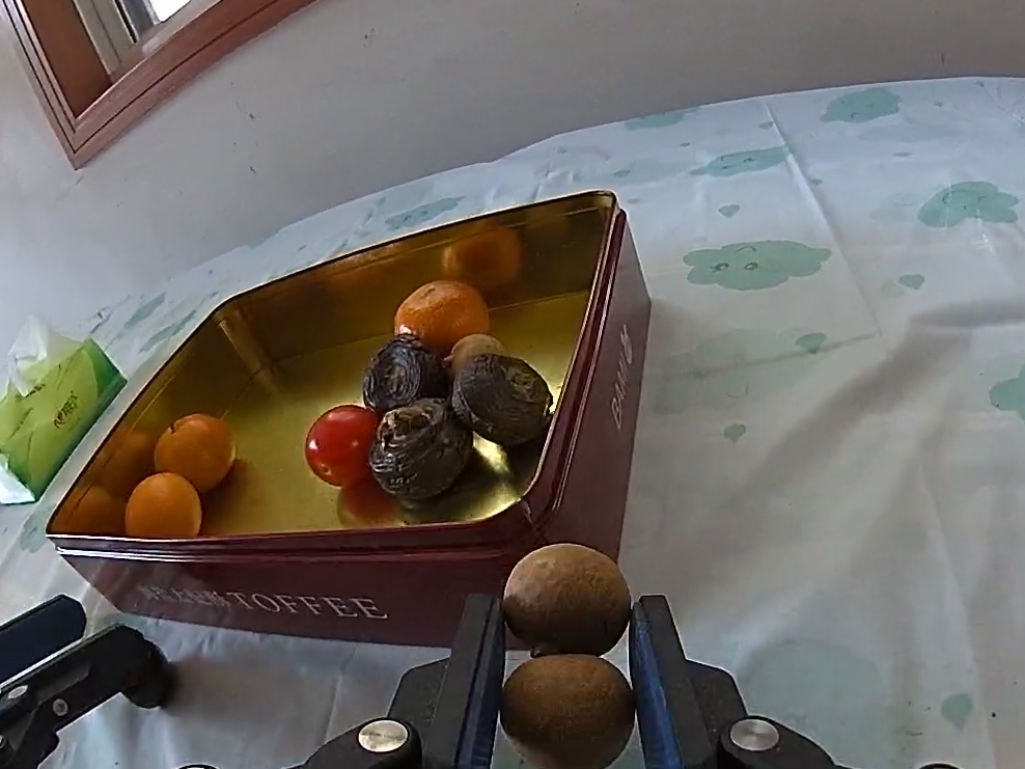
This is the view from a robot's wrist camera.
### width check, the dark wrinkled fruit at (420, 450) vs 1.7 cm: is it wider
Yes.

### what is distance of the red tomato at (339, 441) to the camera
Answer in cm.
22.1

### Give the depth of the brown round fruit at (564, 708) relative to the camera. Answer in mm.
104

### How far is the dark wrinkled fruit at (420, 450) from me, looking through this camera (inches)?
8.1

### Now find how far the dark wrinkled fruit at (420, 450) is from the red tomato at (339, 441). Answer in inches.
1.5

